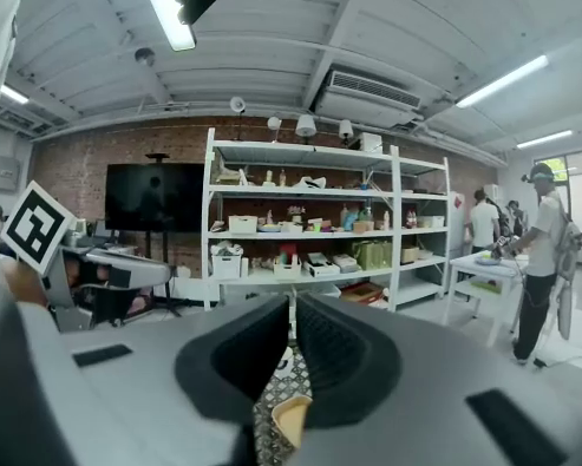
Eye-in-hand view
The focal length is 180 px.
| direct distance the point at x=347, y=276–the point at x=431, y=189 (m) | 2.41 |
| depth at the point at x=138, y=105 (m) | 1.80 |
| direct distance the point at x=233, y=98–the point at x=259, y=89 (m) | 0.86 |
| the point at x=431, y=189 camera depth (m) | 2.63 |
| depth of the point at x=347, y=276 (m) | 1.76 |
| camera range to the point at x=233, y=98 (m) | 1.32 |
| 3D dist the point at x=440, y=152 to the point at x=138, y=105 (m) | 5.49 |
